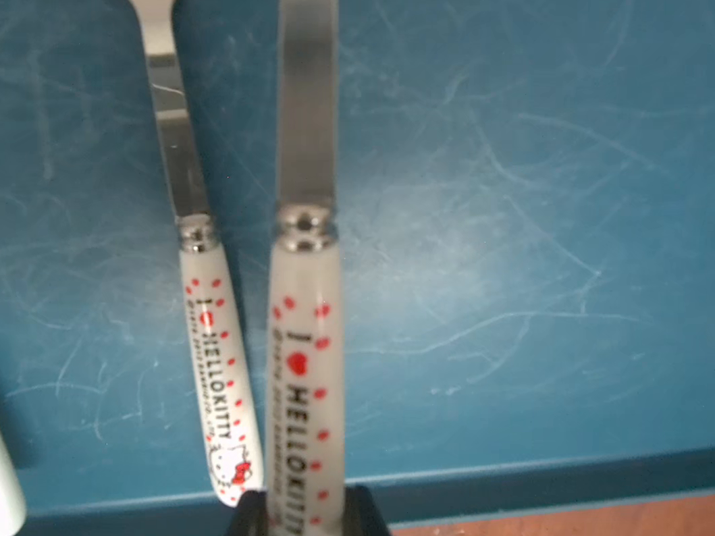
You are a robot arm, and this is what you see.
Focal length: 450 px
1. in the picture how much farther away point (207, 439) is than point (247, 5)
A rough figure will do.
4 cm
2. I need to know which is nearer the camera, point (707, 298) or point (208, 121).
point (208, 121)
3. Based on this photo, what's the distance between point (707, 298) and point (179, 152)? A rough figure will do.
15 cm
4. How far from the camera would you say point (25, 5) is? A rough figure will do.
8 cm
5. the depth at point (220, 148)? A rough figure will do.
10 cm
